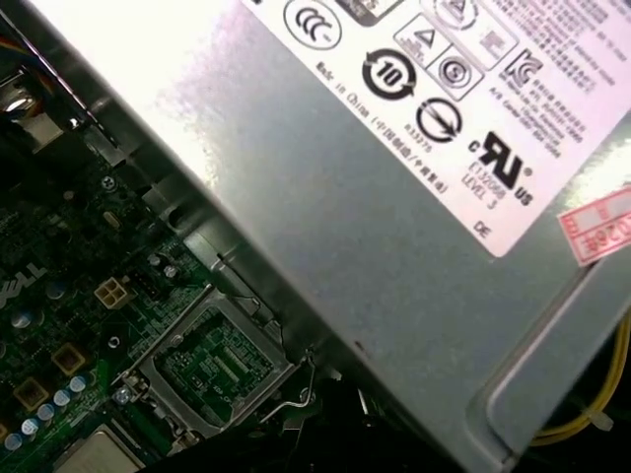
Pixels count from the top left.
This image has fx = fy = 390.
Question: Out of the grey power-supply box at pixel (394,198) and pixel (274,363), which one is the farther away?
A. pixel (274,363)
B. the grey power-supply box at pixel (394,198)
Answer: A. pixel (274,363)

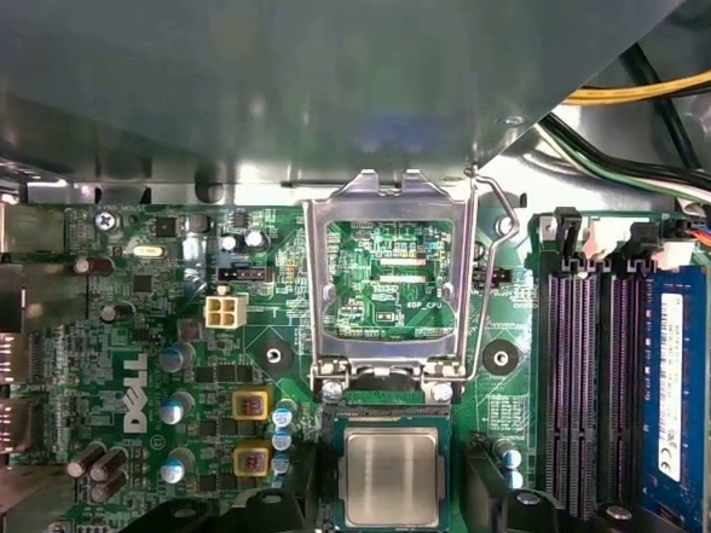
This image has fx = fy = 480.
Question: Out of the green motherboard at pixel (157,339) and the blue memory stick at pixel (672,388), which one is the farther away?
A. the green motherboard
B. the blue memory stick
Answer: A. the green motherboard

